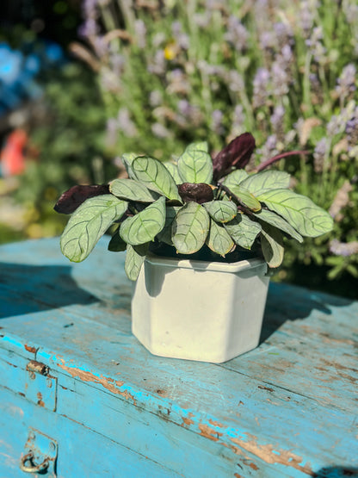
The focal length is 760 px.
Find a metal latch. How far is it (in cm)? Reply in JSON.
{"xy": [40, 385], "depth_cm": 74.7}
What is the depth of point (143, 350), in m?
0.753
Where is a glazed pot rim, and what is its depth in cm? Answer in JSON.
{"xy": [205, 263], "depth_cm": 69.9}
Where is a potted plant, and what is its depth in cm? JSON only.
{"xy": [194, 244], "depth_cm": 67.8}
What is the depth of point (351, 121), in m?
0.899
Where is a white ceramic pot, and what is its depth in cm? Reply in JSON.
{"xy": [199, 307], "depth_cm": 71.1}
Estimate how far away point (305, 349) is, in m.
0.787
